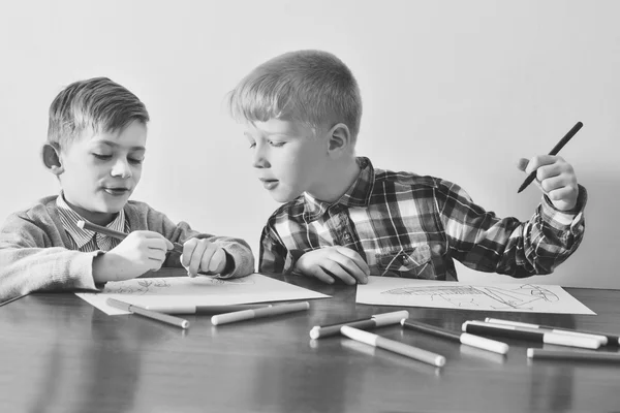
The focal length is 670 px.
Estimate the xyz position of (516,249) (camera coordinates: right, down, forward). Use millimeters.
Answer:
(328, 68, 1066)

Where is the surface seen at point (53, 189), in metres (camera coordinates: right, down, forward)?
(-0.51, -0.03, 1.34)

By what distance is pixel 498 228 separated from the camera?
1094mm

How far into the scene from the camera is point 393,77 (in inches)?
47.4

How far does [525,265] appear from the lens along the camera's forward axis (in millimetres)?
1068

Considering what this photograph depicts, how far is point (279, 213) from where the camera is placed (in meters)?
1.18

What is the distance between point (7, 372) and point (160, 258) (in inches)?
14.3

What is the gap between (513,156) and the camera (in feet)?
3.87

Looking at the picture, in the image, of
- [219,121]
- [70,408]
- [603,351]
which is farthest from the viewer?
[219,121]

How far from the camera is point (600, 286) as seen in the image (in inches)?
47.4

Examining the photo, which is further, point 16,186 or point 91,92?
point 16,186

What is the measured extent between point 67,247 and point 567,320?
685 millimetres

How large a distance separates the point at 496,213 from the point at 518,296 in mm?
444

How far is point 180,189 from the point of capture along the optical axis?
1299 millimetres

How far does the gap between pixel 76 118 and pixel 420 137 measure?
23.0 inches

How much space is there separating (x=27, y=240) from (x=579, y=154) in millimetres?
892

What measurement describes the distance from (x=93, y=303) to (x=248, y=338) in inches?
8.4

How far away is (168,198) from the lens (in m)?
1.31

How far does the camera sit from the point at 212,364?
1.54 ft

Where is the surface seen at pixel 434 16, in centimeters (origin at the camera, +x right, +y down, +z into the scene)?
(22, -34, 118)

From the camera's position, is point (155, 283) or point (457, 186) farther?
point (457, 186)

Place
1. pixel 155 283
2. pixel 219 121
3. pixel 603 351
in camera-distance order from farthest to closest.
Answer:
pixel 219 121 → pixel 155 283 → pixel 603 351
